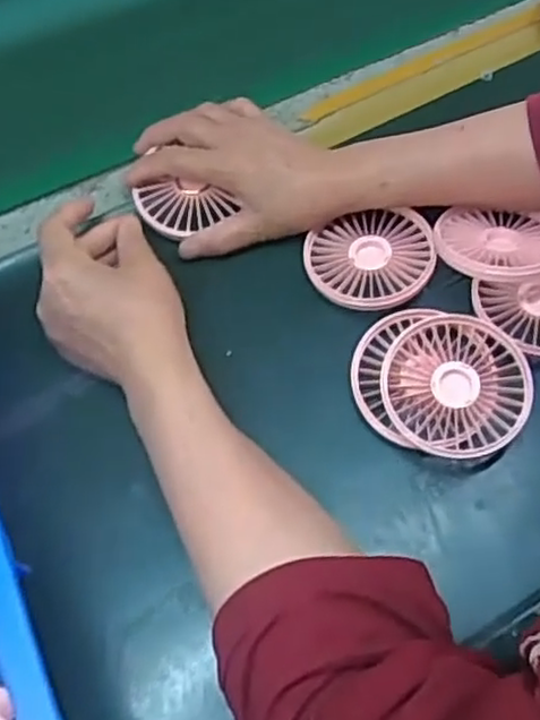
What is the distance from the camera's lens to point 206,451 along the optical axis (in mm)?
418

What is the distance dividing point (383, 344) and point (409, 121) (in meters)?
0.19

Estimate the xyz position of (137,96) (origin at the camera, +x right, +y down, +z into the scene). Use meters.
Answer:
(-0.113, -0.224, 0.631)

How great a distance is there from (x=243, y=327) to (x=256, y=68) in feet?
0.86

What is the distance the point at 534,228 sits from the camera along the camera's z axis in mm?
500

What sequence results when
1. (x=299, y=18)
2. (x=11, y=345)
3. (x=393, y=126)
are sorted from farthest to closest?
(x=299, y=18) > (x=393, y=126) > (x=11, y=345)

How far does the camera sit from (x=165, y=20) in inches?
24.19

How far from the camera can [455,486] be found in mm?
463

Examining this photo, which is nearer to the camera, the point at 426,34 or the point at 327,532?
the point at 327,532

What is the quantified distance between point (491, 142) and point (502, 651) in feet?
0.97

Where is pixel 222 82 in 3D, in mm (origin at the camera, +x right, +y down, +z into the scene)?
(-42, -240, 634)

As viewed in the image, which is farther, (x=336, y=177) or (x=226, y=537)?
(x=336, y=177)

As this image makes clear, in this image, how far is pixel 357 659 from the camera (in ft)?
1.18

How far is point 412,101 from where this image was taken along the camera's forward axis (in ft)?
1.85

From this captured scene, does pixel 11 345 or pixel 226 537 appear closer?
pixel 226 537

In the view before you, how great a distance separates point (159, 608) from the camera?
453 millimetres

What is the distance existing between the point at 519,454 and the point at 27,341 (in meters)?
0.32

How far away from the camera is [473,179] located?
0.48 metres

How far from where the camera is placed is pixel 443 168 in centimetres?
47.9

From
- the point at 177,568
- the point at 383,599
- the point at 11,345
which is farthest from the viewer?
the point at 11,345

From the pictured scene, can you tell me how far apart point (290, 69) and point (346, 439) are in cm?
34.1

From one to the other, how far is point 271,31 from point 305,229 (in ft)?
0.75

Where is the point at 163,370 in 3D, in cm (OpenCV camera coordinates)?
(-5.8, 0.4, 43.8)
